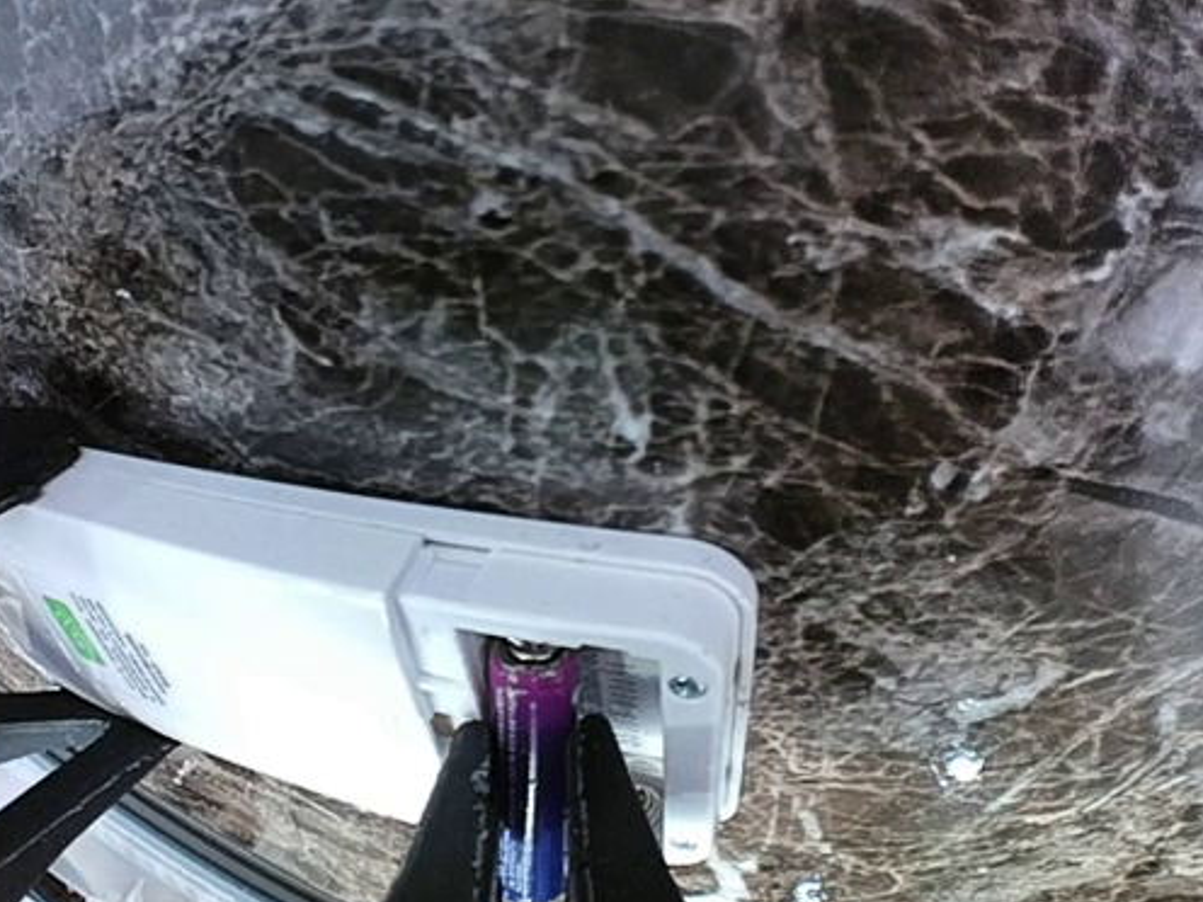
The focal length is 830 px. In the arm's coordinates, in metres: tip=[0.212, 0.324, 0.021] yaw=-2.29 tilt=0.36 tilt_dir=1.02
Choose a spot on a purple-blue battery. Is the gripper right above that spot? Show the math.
Purple-blue battery: at (532, 677)
Where the gripper would land: (530, 750)
Gap right in the picture ≈ 0.001 m
Gap up in the picture ≈ 0.017 m
Picture right, in the arm's axes = (cos(yaw), sin(yaw)) = (cos(-2.29), sin(-2.29)) = (-0.659, -0.752)
Picture up, in the arm's axes = (-sin(yaw), cos(yaw)) = (0.752, -0.659)
Move = gap right × picture right + gap up × picture up = 0.001 × (-0.659, -0.752) + 0.017 × (0.752, -0.659) = (0.012, -0.012) m
Target = tip + move = (0.212, 0.324) + (0.012, -0.012) = (0.224, 0.312) m
Distance to move = √(0.012² + (-0.012)²) = 0.017 m
Lined up (within 0.02 m)? 0.017 < 0.02, so yes
